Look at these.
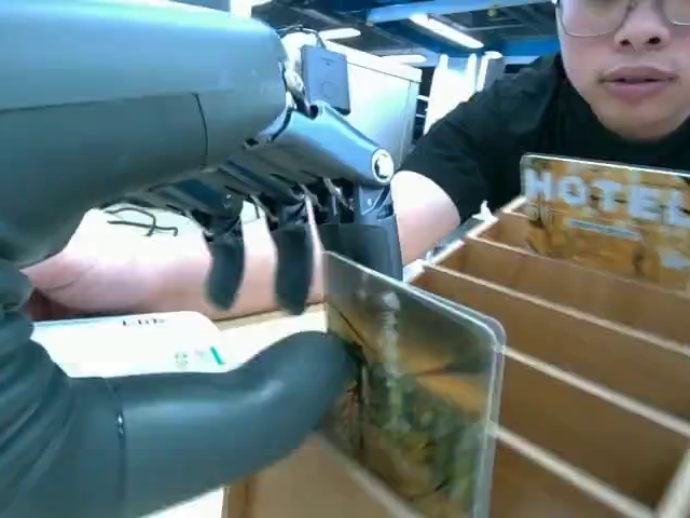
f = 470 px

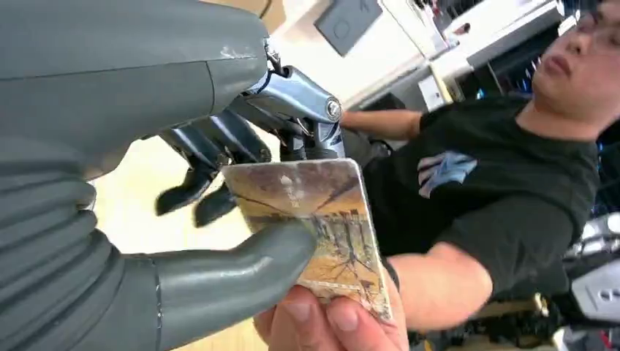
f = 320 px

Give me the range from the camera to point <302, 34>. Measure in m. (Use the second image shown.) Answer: around 0.412 metres
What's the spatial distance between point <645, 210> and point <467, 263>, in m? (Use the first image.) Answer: around 0.065 metres
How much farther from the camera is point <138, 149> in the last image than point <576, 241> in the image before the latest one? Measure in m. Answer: 0.180 metres
